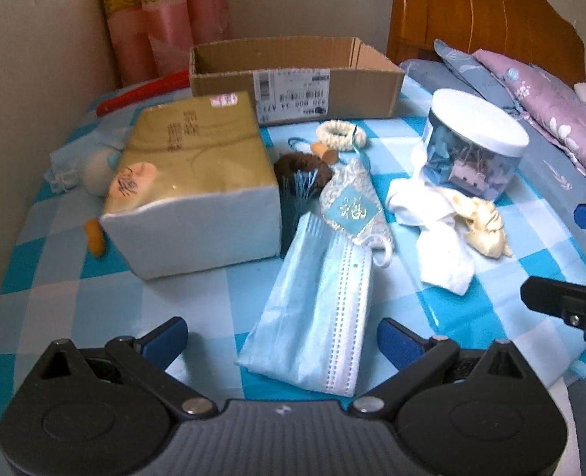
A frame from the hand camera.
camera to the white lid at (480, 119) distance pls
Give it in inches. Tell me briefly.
The range from the camera to the white lid at (480, 119) is 7.6 in.
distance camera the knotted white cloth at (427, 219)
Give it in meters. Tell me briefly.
The knotted white cloth at (427, 219) lies at roughly 0.180 m from the camera.
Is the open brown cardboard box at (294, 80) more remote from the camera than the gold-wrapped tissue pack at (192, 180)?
Yes.
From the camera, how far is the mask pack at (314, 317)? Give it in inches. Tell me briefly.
The distance from the camera to the mask pack at (314, 317) is 5.3 in.
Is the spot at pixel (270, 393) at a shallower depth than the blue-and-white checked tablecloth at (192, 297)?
Yes.
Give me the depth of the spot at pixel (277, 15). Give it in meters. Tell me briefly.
In this image, the depth of the spot at pixel (277, 15) is roughly 0.893 m.
